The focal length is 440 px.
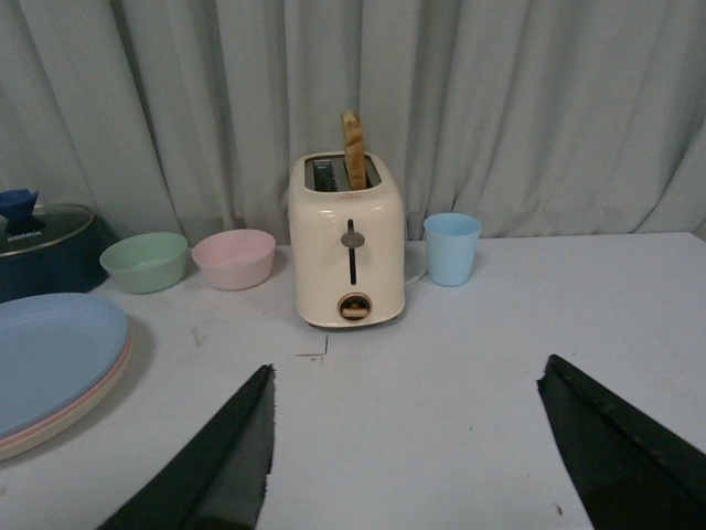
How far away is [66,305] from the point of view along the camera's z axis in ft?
1.776

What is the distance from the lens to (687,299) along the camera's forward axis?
574 mm

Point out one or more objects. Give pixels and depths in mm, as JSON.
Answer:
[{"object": "blue plate", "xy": [50, 358], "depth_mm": 488}]

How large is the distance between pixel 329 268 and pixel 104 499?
287 mm

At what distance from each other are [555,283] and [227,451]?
0.622 meters

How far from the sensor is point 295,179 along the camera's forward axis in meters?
0.535

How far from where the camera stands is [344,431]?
1.335 ft

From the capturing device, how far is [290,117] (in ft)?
1.960

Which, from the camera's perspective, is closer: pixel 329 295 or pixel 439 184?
pixel 329 295

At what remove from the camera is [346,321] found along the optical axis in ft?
1.668

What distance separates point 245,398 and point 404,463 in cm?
33.1

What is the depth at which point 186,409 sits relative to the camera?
432 mm

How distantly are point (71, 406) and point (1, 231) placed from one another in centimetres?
33.1

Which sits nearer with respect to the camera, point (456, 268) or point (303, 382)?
point (303, 382)

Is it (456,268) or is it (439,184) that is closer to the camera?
(456,268)

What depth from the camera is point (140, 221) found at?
0.682 m

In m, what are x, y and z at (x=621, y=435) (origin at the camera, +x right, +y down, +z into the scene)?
(0.045, 0.028, 0.073)

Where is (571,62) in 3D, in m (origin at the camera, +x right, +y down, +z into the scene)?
(0.287, -0.274, 0.573)
